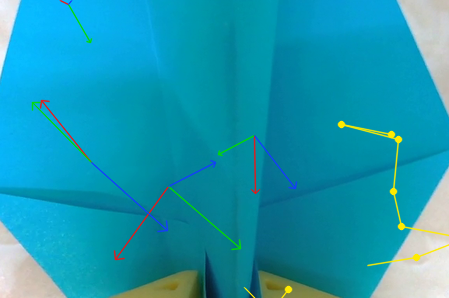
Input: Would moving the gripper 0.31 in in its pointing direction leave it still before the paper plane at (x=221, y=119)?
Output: yep
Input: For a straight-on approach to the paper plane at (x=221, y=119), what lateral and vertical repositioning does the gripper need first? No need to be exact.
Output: left by 0 in, up by 2 in
